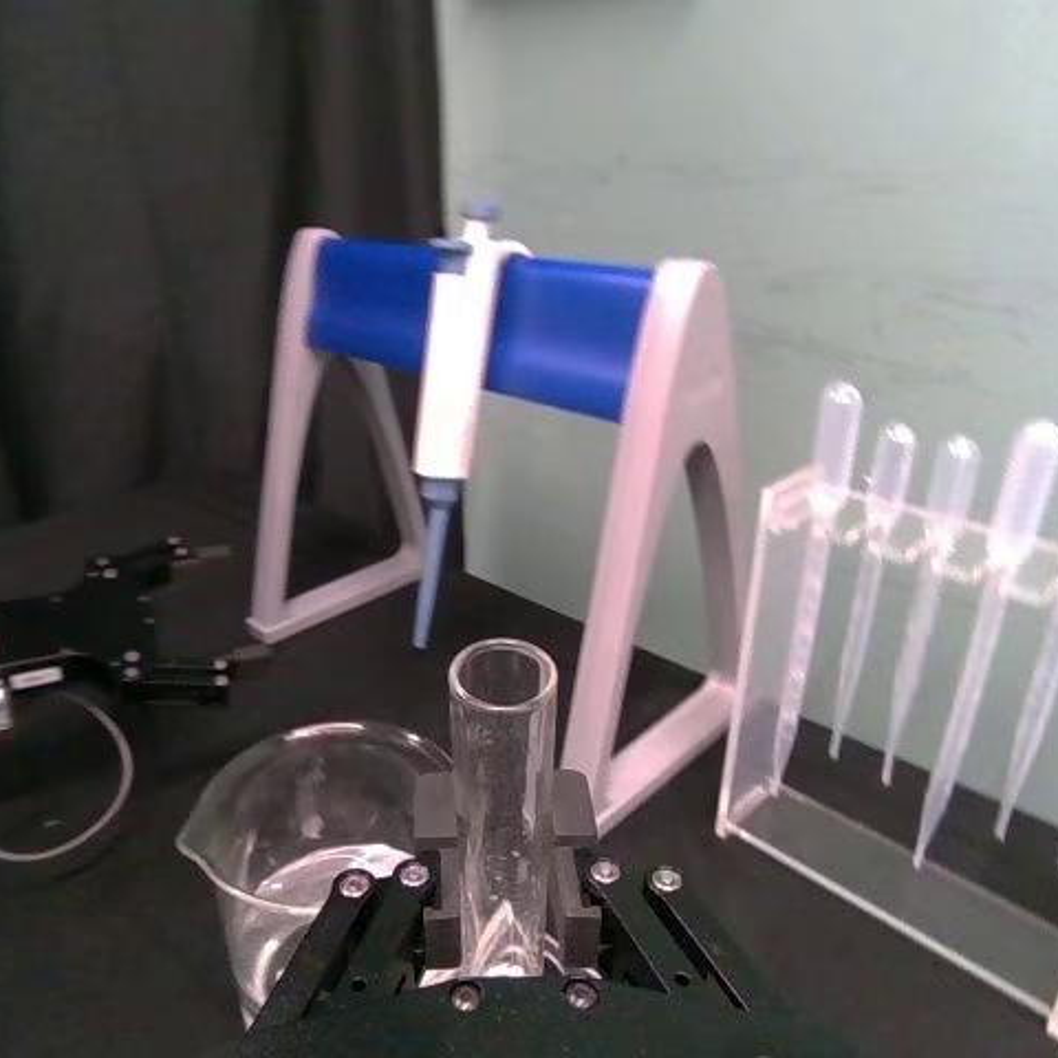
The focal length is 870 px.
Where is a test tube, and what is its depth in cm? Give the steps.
Pixel: (503, 677)
Edge pixels: (457, 807), (552, 807)
Size in pixels = 552 - 457 = 95 px
Real size ≈ 1.6 cm
Depth = focal length × real size / size in pixels = 870 × 1.6 / 95 = 14.7 cm
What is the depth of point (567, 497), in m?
1.026
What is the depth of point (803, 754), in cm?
49.2
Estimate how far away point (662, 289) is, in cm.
36.7
